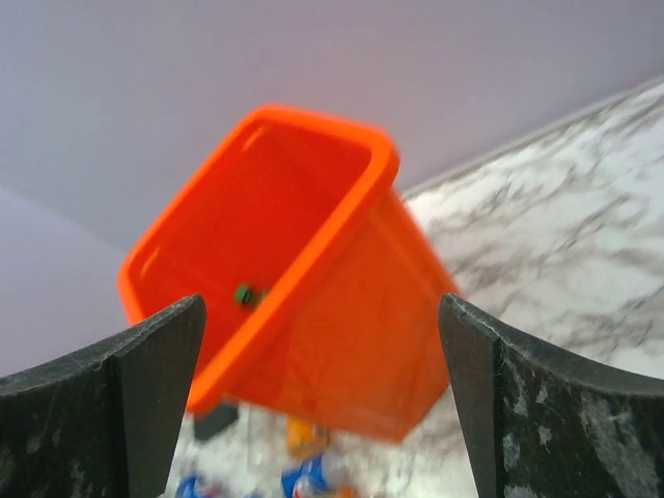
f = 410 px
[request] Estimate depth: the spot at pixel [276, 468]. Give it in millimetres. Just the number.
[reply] 678
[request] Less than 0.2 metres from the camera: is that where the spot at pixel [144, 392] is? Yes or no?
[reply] Yes.
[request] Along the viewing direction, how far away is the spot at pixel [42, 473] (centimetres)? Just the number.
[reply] 6.9
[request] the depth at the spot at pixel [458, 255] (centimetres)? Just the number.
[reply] 69.7
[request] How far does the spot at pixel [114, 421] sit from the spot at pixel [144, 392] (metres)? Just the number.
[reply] 0.014
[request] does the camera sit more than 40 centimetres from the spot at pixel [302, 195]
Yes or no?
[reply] Yes.
